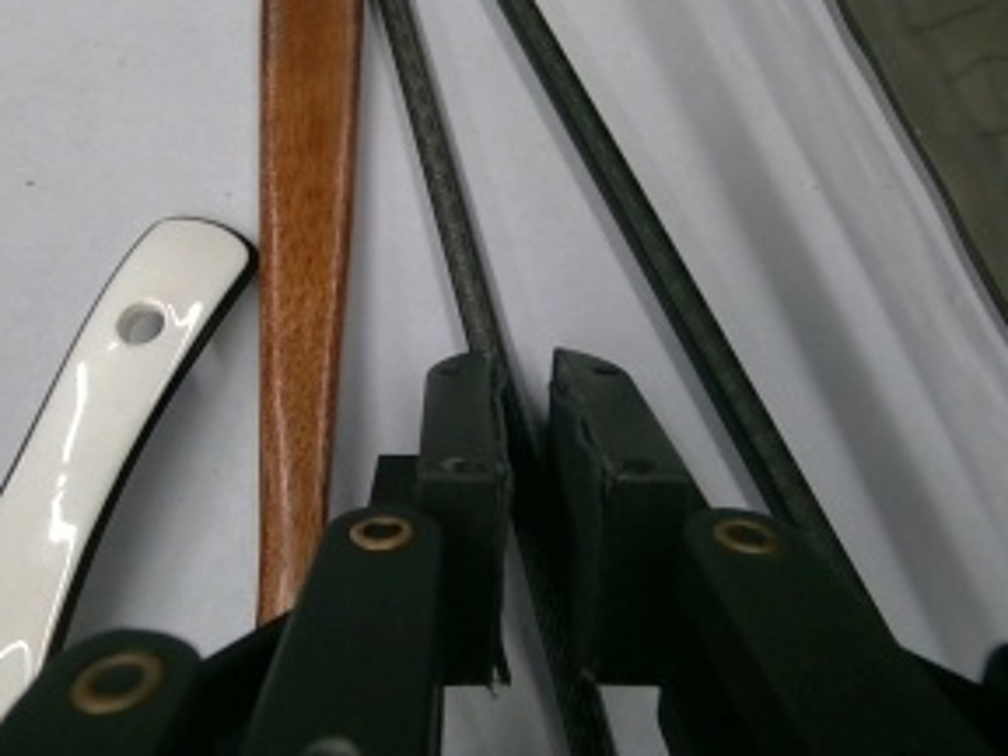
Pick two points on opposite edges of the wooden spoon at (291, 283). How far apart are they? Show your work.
Real size ≈ 1.2 cm
Edge pixels: (260, 282), (344, 285)
Size in pixels = √((344 - 260)² + (285 - 282)²) = 84 px
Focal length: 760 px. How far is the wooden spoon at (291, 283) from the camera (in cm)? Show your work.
Distance from the camera = focal length × real size / size in pixels = 760 × 1.2 / 84 = 10.9 cm
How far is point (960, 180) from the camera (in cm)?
11.2
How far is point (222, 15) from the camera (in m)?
0.123
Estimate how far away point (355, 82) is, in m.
0.116
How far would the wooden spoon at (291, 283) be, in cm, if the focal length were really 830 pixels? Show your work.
Distance from the camera = focal length × real size / size in pixels = 830 × 1.2 / 84 = 11.9 cm
